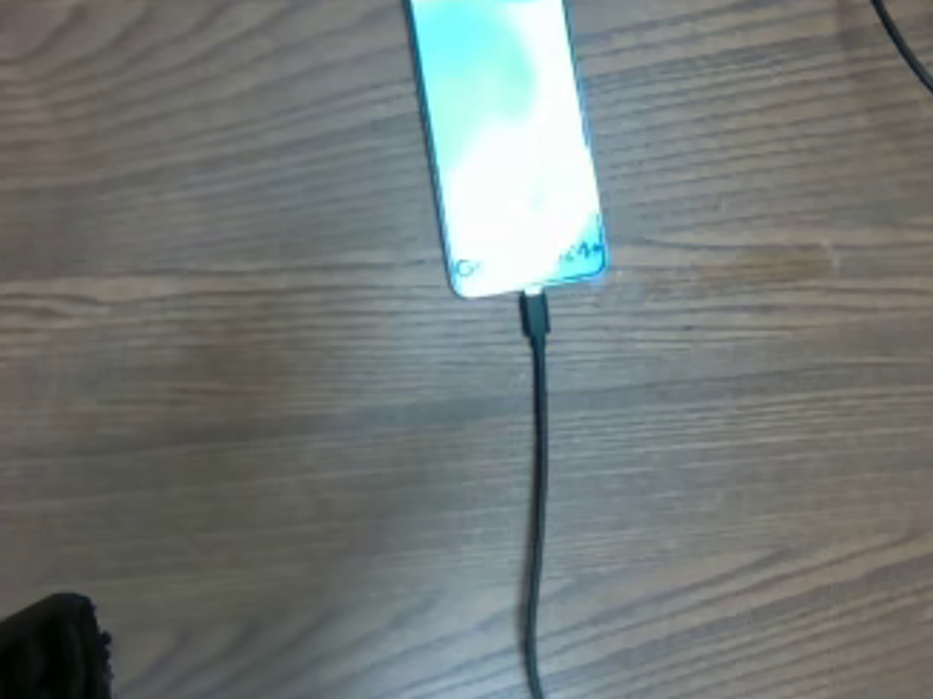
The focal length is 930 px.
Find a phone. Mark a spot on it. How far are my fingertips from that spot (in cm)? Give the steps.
Where the fingertips would meet: pixel (546, 647), depth ≈ 9.5 cm
Phone: pixel (486, 4), depth ≈ 43.8 cm
Ahead = object depth - fingertip depth = 43.8 - 9.5 = 34.3 cm
Right of the fingertips ≈ -3.2 cm
Down from the fingertips ≈ -18.3 cm
Straight-line distance = sqrt(ahead^2 + right^2 + down^2) = sqrt(34.3^2 + (-3.2)^2 + (-18.3)^2) = 39.0 cm
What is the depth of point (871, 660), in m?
0.483
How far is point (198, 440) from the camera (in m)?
0.420
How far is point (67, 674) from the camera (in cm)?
8.4
